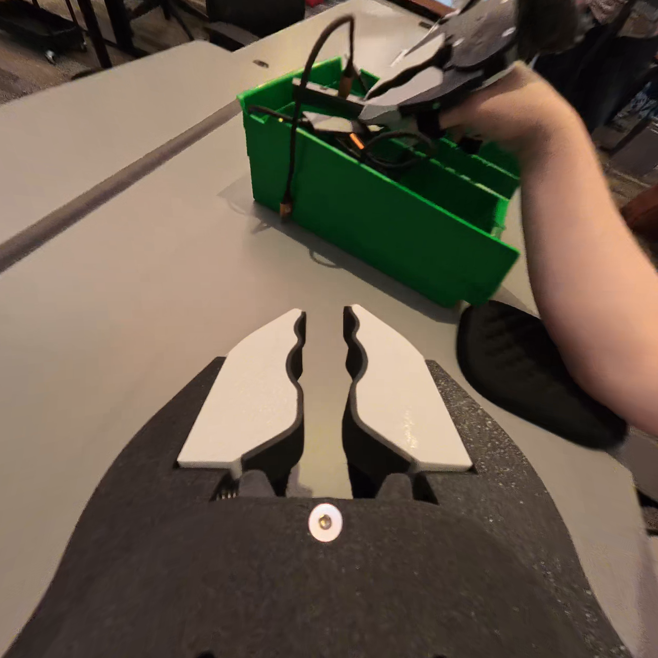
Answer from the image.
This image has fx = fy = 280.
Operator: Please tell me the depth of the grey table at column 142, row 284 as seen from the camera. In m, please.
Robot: Estimated at 0.242 m.
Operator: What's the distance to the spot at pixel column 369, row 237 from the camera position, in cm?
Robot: About 28.8 cm.
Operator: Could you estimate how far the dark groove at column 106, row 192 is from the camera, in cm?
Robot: Somewhere near 28.3 cm.
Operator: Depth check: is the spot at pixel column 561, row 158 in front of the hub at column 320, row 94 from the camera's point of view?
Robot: Yes
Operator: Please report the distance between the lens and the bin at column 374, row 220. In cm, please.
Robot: It's about 26.9 cm away.
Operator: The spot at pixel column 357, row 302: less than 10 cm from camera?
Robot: No
